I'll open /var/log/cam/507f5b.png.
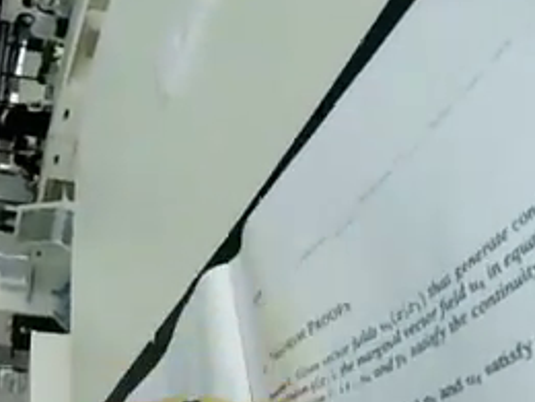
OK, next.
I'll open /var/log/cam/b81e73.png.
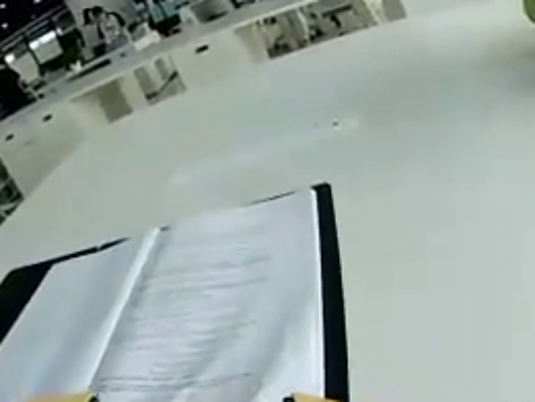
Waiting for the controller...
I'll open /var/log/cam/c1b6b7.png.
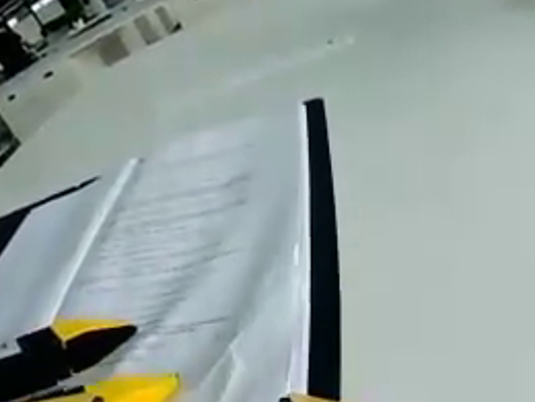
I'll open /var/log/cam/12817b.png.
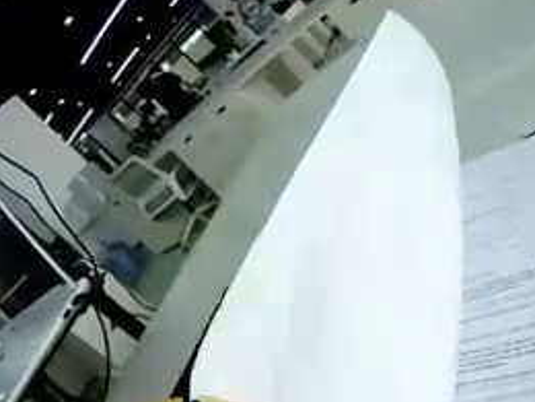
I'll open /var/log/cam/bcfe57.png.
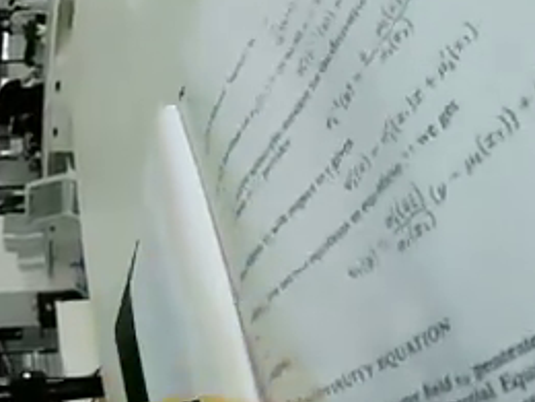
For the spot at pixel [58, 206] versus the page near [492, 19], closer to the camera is the page near [492, 19].
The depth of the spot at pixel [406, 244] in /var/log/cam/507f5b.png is 3 inches.
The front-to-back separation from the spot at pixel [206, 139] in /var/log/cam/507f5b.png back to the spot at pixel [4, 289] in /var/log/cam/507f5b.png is 130 inches.
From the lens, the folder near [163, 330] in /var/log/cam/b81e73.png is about 13 inches away.
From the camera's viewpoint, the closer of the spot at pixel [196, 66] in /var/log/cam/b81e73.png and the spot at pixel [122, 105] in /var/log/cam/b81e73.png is the spot at pixel [196, 66] in /var/log/cam/b81e73.png.
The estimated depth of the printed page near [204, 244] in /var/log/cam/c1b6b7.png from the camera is 11 inches.
